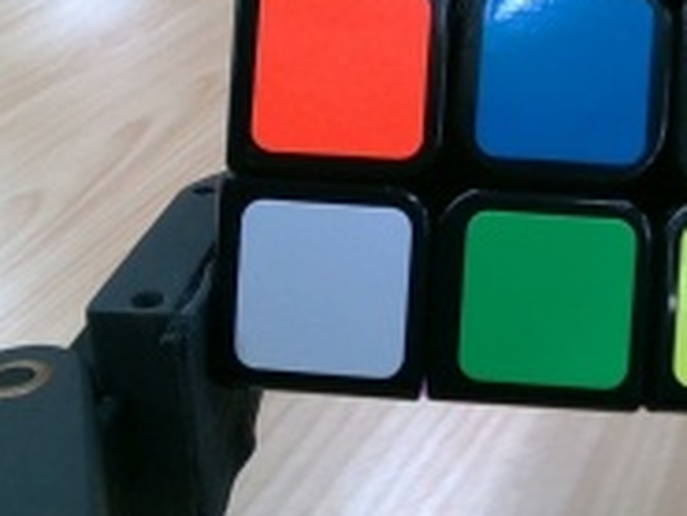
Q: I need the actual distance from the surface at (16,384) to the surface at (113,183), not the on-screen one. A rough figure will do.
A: 0.21 m
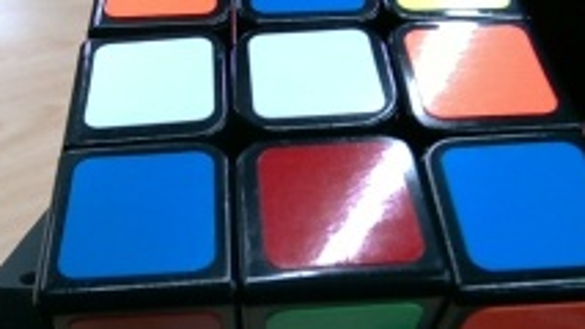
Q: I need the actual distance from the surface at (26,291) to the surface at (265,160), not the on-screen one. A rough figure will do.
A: 0.03 m
